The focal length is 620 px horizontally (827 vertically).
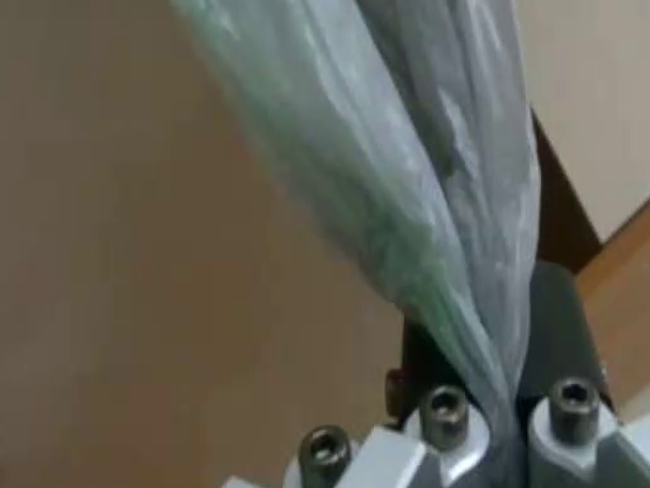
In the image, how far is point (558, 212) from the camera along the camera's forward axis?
37.4cm

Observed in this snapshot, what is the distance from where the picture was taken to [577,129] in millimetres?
358

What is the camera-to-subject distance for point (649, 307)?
43.3cm

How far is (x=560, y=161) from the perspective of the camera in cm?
36.5
